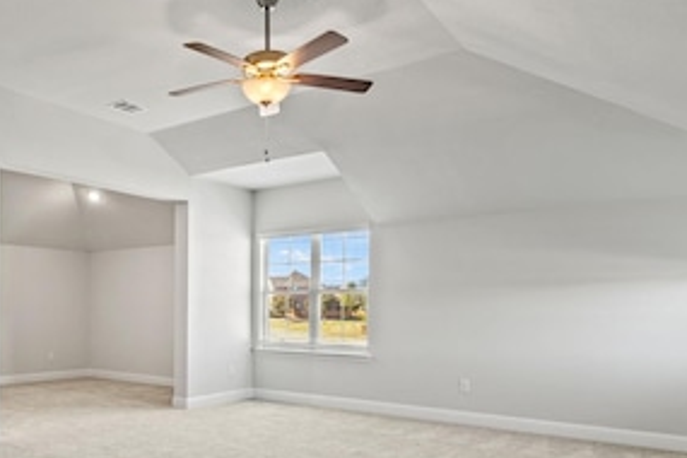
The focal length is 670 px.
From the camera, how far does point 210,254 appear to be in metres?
7.93

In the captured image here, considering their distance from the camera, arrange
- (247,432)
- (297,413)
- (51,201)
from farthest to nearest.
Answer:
(51,201) > (297,413) > (247,432)

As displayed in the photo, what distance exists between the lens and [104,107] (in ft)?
19.8

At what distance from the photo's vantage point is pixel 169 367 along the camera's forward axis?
957 centimetres

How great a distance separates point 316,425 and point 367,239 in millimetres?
2300

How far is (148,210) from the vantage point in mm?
9144

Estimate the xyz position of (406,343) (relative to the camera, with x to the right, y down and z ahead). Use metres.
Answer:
(0.62, 1.24, 7.45)

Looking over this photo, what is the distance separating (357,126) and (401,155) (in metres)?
0.57

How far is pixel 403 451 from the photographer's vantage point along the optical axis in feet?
18.4

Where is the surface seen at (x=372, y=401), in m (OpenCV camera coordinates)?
(0.29, 1.92, 7.56)

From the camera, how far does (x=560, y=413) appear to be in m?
6.68

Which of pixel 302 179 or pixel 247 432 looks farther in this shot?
pixel 302 179

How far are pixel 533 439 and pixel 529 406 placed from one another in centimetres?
47

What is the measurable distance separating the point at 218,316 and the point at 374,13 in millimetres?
4542

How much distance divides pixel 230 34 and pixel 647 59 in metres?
2.39

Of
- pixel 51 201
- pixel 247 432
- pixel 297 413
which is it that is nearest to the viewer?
pixel 247 432

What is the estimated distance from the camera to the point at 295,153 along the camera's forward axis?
6987mm

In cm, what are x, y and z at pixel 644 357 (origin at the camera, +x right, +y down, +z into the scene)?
(248, 114, 642)

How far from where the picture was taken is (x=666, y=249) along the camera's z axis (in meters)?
6.46

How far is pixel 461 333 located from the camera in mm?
7202

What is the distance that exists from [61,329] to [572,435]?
7.27 metres

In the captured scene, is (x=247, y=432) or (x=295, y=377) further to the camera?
(x=295, y=377)
